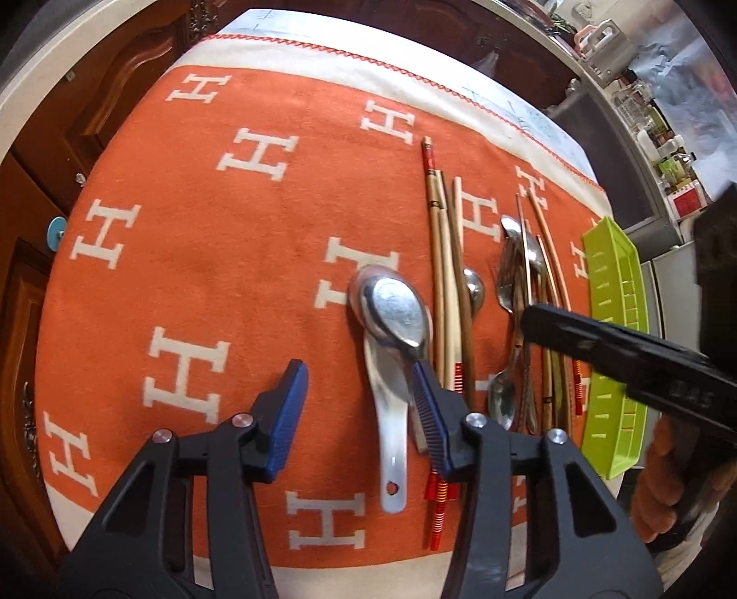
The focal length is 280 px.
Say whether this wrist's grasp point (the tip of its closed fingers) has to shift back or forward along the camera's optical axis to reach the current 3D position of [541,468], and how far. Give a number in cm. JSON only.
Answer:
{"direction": "back", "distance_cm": 7.1}

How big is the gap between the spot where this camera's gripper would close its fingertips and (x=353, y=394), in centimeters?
3.0

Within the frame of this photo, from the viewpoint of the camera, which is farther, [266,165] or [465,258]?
[465,258]

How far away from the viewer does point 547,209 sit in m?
0.259

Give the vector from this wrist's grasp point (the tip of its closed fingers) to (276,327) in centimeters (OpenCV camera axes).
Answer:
(-4.5, -1.5, 1.7)

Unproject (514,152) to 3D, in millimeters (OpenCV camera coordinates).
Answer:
(179, -161, 268)

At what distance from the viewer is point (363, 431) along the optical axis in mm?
146

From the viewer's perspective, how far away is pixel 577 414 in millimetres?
201

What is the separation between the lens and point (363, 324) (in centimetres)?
15.0

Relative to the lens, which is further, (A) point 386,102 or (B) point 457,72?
(B) point 457,72

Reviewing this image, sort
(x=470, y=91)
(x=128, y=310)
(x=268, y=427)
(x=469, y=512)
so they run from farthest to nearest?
(x=470, y=91), (x=128, y=310), (x=268, y=427), (x=469, y=512)

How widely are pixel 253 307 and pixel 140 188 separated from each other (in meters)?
0.119

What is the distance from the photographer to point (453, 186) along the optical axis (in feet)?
0.708

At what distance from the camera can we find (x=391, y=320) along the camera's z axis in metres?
0.146

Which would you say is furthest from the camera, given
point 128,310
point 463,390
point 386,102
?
point 386,102

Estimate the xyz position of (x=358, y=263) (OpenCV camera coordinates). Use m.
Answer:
(-0.001, -0.016, 0.172)

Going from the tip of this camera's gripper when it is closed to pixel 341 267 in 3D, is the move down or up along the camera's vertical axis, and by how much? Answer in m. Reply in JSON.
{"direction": "up", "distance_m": 0.048}

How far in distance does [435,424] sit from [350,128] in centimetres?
21.1

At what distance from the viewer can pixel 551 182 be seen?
0.920 ft

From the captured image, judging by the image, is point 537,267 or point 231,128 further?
point 537,267

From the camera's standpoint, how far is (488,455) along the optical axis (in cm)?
6.2

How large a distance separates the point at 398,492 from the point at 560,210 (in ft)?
1.094

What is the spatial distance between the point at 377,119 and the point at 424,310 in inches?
6.66

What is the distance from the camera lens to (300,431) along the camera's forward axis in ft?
0.447

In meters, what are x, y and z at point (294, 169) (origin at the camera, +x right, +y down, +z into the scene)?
(-0.045, -0.081, 0.176)

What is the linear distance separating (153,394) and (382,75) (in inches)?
13.17

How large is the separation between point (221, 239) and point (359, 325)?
95mm
